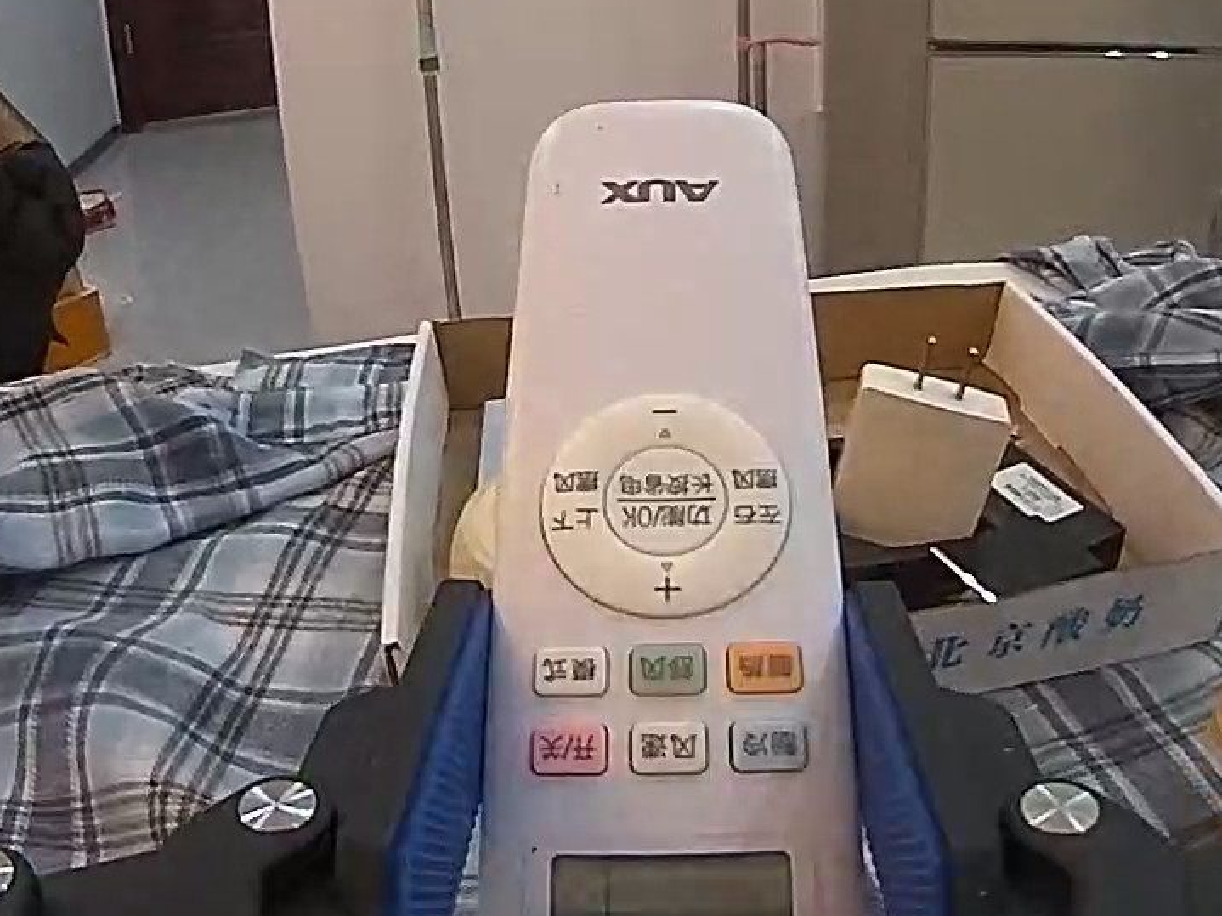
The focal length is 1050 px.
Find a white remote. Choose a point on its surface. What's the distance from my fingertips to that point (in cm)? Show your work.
Where the fingertips would meet: pixel (664, 610), depth ~ 13.1 cm
White remote: pixel (672, 898), depth ~ 9.5 cm
Ahead = object depth - fingertip depth = 9.5 - 13.1 = -3.6 cm
Right of the fingertips ~ 0.1 cm
Down from the fingertips ~ 2.2 cm
Total distance = sqrt(ahead**2 + right**2 + down**2) = sqrt((-3.6)**2 + 0.1**2 + 2.2**2) = 4.2 cm
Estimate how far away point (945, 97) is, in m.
1.36
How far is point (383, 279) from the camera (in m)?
1.83
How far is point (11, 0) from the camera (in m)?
2.95
